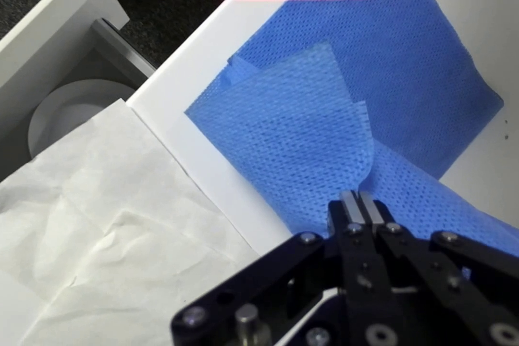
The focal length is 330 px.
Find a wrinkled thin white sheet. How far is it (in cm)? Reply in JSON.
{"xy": [112, 238], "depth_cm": 27.1}
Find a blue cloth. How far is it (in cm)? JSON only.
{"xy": [398, 112], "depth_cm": 32.9}
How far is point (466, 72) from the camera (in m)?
0.347
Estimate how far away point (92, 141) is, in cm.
25.0
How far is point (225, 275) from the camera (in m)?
0.309
